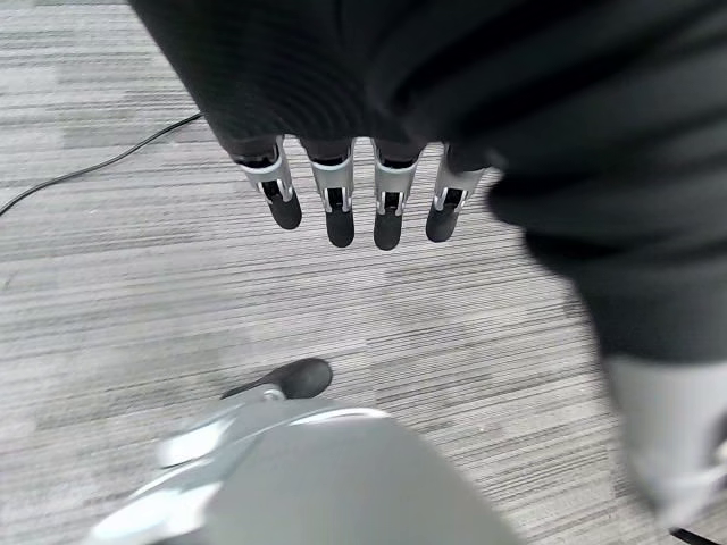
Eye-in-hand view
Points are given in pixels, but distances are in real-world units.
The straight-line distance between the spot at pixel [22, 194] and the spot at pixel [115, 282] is 20.5 cm.
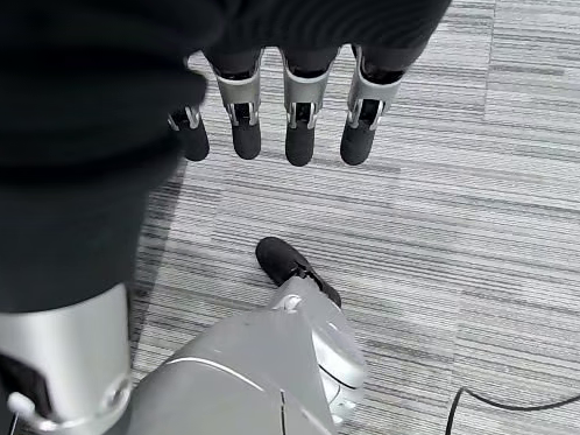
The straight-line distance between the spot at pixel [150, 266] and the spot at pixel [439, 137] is 59.3 cm.
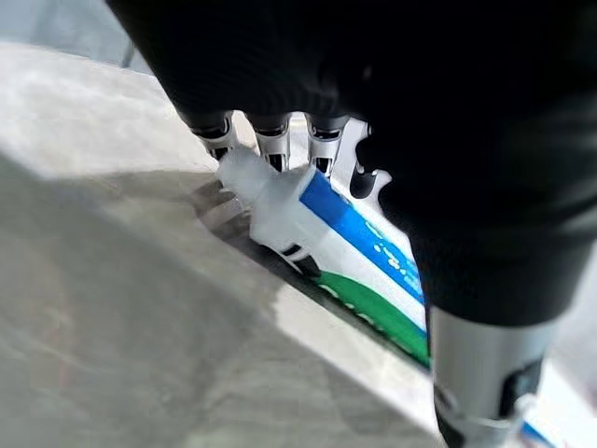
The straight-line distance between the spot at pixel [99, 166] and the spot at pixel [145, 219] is 2.9 cm.
